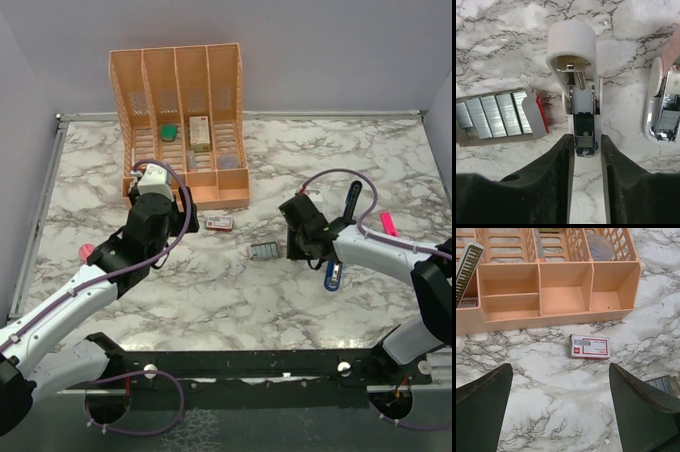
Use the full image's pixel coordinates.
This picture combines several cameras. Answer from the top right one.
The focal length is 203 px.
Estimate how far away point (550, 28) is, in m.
0.087
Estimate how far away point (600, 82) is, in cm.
13.5
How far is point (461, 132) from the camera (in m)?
0.167
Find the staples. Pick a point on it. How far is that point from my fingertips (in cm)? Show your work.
Where the fingertips would meet: pixel (587, 138), depth ≈ 14.9 cm
Staples: pixel (491, 116), depth ≈ 16.2 cm
Ahead = object depth - fingertip depth = 16.2 - 14.9 = 1.3 cm
Right of the fingertips ≈ -7.8 cm
Down from the fingertips ≈ -1.6 cm
Total distance = √(ahead² + right² + down²) = √(1.3² + (-7.8)² + (-1.6)²) = 8.1 cm
